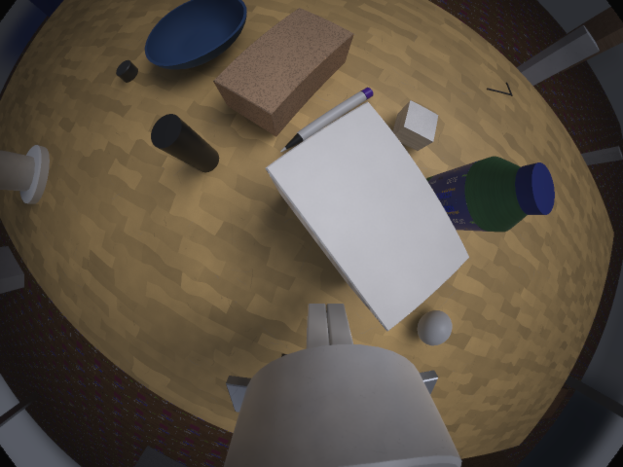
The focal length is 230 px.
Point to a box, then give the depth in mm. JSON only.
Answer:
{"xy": [371, 213], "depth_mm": 103}

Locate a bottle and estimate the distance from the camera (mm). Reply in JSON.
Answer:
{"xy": [494, 194], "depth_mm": 109}

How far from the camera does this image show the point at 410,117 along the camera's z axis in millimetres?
170

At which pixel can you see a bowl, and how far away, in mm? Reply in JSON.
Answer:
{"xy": [195, 33], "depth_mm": 178}

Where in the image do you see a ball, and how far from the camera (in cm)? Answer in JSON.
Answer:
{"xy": [434, 328], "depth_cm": 17.9}

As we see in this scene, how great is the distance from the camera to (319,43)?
147 millimetres

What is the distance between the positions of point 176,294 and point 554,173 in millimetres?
539

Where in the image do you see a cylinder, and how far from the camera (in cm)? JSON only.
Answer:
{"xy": [183, 143], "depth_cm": 12.6}

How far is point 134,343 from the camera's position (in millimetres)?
193

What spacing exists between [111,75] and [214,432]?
4.860ft

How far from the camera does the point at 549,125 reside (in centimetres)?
21.6

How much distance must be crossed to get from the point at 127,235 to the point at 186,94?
0.16 m

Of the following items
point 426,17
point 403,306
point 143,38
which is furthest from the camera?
point 426,17

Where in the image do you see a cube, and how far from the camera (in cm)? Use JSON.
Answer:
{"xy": [416, 125], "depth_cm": 17.1}

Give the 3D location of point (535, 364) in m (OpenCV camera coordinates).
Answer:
(0.406, 0.237, 0.234)

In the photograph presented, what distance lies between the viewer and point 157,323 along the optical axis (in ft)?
0.64

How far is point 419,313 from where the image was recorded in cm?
21.0

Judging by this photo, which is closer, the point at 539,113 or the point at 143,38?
the point at 143,38

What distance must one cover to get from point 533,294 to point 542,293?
3.1 cm

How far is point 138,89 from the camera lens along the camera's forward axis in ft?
0.59

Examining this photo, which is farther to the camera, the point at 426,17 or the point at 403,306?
the point at 426,17

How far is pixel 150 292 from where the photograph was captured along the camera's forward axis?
19.3cm

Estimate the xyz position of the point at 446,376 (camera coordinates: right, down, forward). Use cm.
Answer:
(16.6, 17.5, 21.7)
